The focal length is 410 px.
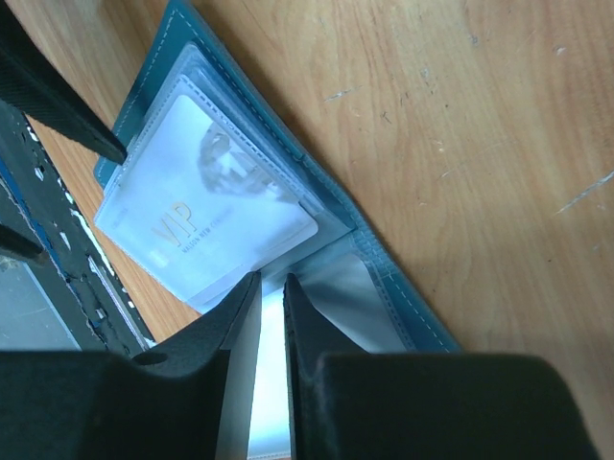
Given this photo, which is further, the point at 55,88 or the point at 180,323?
the point at 180,323

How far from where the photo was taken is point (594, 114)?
83 millimetres

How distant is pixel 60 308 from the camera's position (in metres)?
0.302

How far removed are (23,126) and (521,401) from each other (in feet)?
0.859

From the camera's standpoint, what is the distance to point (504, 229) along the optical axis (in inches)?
4.05

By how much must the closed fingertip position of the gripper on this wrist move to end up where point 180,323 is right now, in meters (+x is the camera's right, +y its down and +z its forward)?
(-0.053, 0.031, 0.066)

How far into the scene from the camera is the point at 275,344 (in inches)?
6.50

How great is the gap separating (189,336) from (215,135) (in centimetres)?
5.8

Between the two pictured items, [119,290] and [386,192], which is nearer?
[386,192]

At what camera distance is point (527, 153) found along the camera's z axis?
93 mm

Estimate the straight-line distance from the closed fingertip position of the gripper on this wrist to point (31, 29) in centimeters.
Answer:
15.3

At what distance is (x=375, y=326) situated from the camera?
133 millimetres

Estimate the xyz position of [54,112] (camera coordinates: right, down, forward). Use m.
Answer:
(-0.078, -0.036, 0.123)

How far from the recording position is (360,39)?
0.101m

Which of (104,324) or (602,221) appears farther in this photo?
(104,324)

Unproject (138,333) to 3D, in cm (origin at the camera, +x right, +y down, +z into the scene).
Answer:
(-10.6, 6.5, 25.5)

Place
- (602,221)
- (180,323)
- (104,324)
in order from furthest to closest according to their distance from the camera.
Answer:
(104,324)
(180,323)
(602,221)

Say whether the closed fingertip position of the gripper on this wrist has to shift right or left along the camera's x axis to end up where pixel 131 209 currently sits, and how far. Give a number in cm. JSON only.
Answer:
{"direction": "left", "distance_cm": 5.3}

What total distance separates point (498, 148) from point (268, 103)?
65 mm

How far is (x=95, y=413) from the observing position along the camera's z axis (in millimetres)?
32

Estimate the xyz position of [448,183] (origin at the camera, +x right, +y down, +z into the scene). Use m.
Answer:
(0.035, -0.012, 0.105)

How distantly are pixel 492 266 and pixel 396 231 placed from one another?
1.04 inches

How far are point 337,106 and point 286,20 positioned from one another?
1.04 inches

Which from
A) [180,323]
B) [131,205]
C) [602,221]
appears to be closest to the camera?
[602,221]

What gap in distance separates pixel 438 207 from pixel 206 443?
0.258ft

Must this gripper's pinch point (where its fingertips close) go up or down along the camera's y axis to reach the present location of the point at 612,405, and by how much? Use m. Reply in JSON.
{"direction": "down", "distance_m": 0.026}

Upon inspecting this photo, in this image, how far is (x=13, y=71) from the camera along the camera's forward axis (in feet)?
0.365
